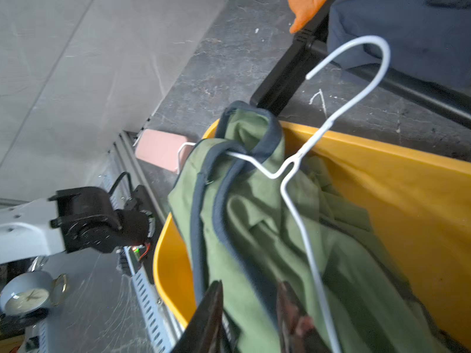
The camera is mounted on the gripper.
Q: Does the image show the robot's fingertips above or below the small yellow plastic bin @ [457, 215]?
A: below
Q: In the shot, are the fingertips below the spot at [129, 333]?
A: no
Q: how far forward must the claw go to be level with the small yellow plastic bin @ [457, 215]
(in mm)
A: approx. 84 millimeters
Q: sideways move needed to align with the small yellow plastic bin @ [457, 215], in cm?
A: 18.3 centimeters to the right
